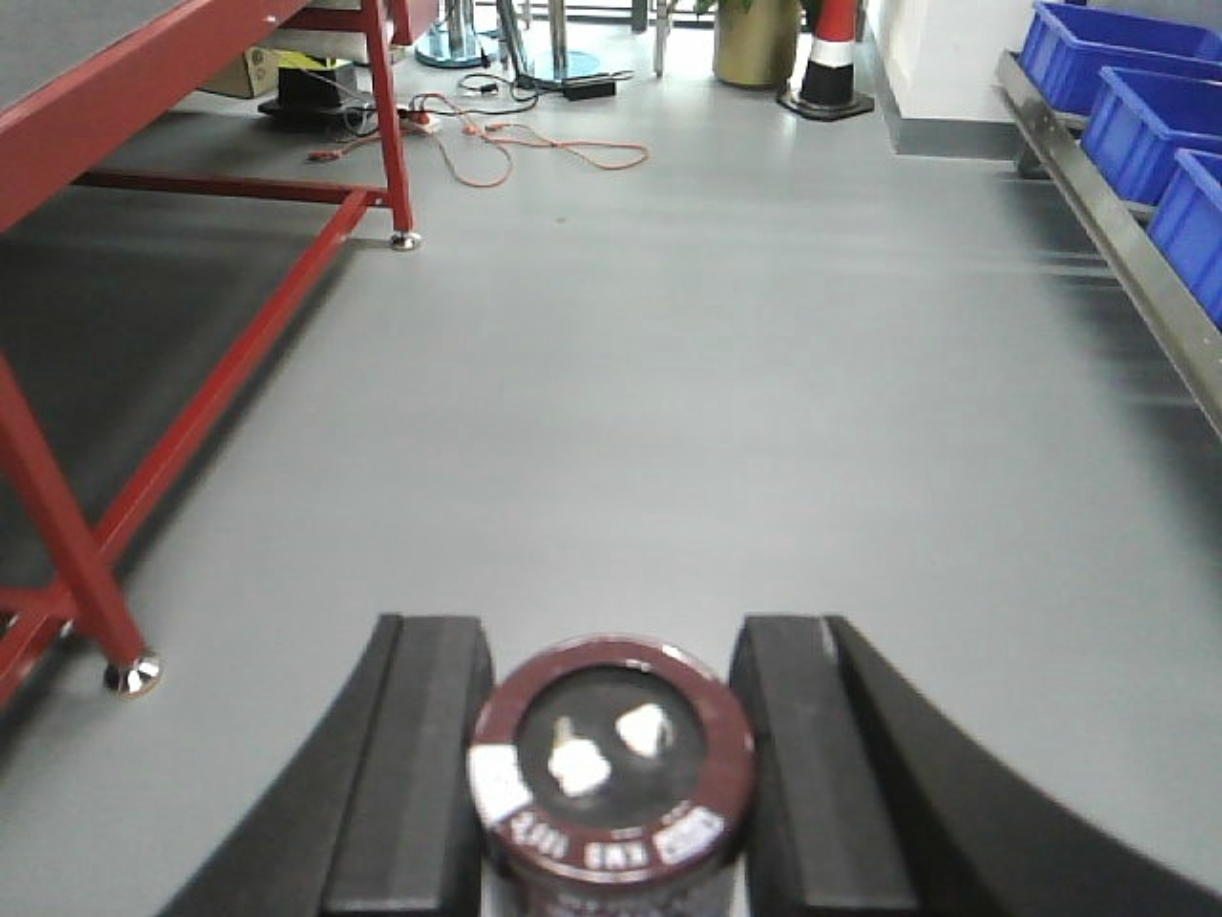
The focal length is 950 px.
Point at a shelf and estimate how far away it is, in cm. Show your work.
Pixel: (1127, 251)
Endpoints: (1099, 255), (1142, 227)
Apparent span = sqrt((1142 - 1099)^2 + (255 - 227)^2) = 51 px
Physical span ≈ 9.8 cm
Depth = focal length * physical span / apparent span = 950 * 9.8 / 51 = 182.5 cm
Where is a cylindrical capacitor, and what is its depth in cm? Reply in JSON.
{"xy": [611, 767], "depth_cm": 10.7}
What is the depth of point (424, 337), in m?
2.069
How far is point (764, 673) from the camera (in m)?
0.116
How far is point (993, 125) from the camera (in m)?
2.777
